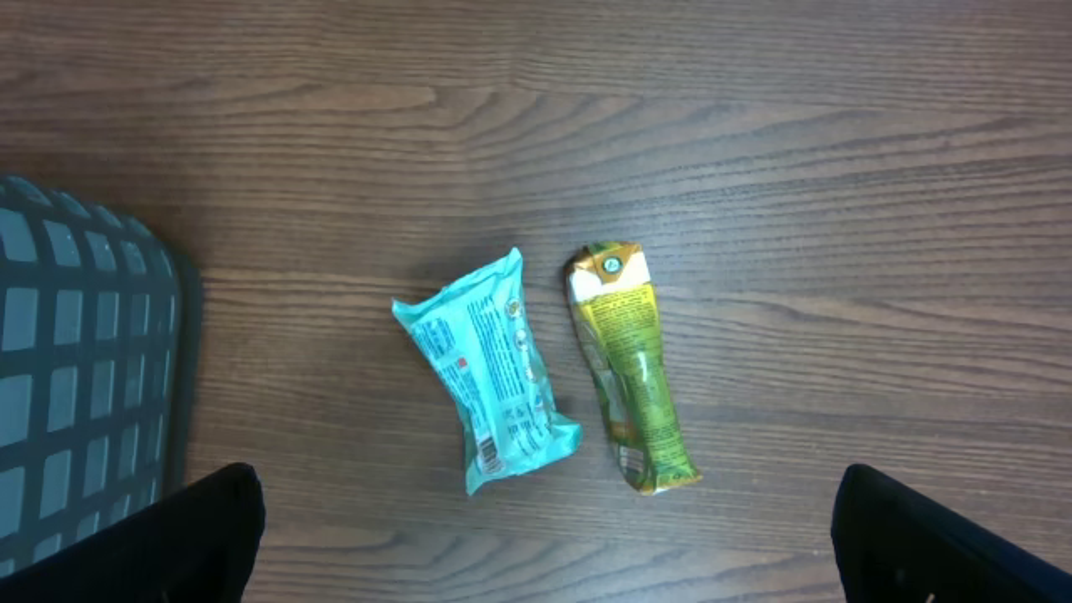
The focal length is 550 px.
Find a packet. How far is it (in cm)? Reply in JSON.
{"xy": [466, 327], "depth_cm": 31.6}
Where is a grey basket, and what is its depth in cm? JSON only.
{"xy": [91, 278], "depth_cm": 23.6}
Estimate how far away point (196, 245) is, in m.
0.35
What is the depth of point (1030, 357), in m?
0.34
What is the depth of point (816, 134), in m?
0.34
